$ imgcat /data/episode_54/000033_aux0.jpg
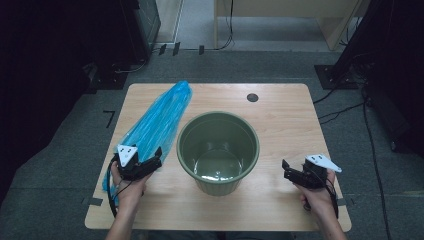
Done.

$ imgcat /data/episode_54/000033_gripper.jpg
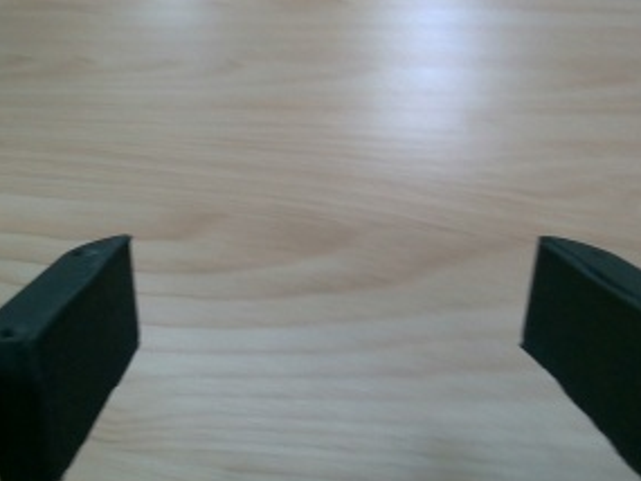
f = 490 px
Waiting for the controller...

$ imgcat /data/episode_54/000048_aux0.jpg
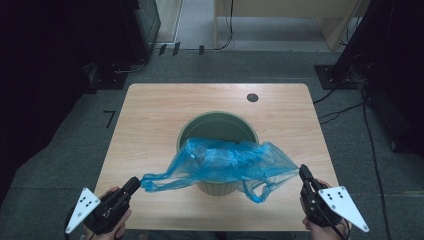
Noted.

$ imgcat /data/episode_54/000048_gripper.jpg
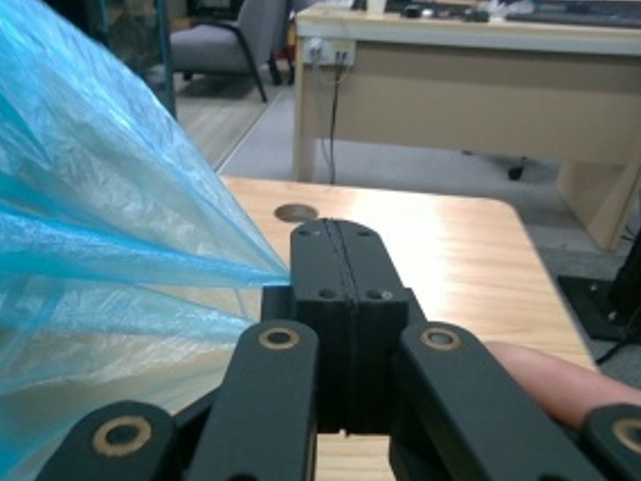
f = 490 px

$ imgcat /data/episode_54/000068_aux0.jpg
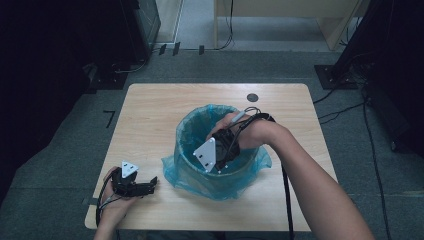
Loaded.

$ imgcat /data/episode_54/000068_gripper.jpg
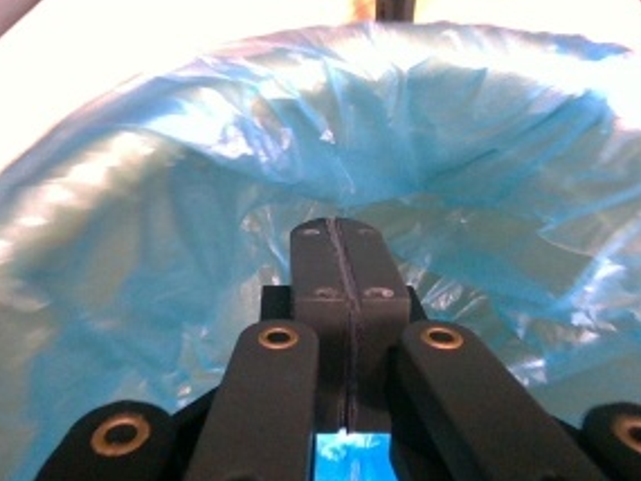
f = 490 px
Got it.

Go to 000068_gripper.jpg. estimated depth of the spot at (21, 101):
232 millimeters
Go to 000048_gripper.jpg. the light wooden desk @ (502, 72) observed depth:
1613 millimeters
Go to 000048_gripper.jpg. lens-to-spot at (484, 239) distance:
525 millimeters
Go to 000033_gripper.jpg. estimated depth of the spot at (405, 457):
131 millimeters
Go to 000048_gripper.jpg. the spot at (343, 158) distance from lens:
2593 millimeters
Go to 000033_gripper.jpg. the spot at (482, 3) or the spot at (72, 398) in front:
The spot at (72, 398)
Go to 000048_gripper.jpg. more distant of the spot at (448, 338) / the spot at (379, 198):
The spot at (379, 198)
